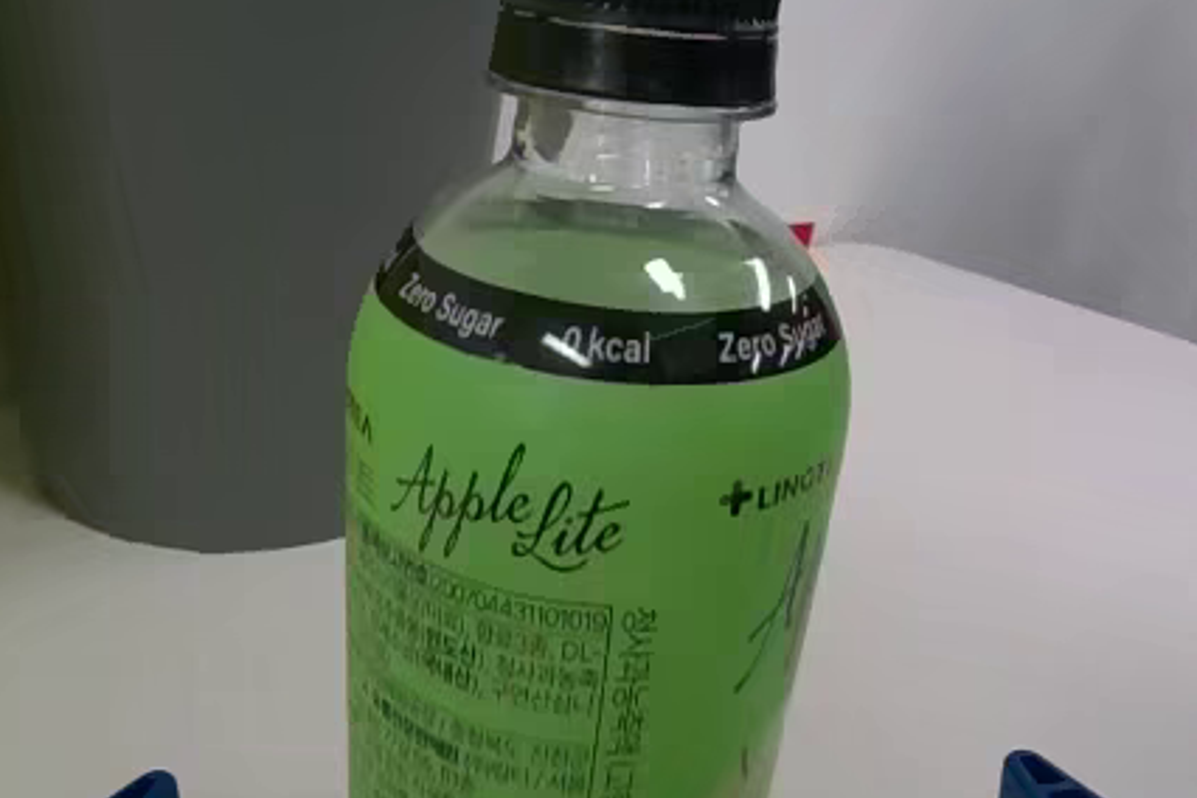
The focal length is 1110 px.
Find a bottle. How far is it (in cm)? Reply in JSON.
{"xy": [591, 616], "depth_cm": 12.0}
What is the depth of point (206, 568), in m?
0.363
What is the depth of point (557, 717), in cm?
12.7
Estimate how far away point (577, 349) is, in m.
0.111
